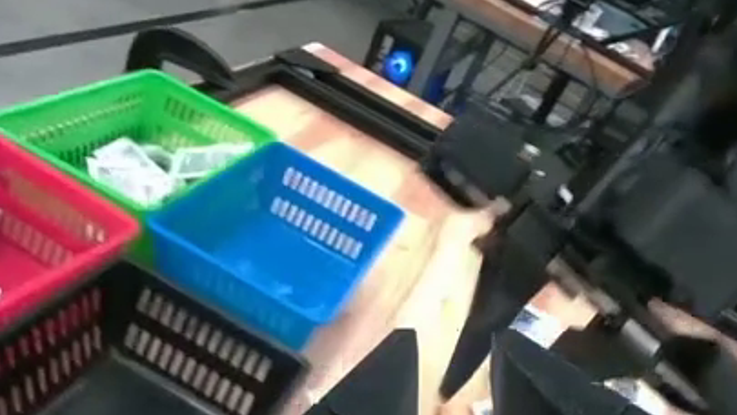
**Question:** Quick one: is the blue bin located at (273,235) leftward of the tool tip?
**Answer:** Yes

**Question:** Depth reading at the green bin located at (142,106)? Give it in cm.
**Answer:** 44.2 centimeters

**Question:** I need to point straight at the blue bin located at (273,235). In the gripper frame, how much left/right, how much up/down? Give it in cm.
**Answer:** 10.8 centimeters left, 7.9 centimeters down

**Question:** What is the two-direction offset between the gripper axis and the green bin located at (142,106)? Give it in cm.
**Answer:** 20.8 centimeters left, 1.1 centimeters up

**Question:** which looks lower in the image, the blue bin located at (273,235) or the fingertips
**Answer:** The fingertips

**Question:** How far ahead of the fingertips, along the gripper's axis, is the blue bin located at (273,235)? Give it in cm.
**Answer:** 32.0 centimeters

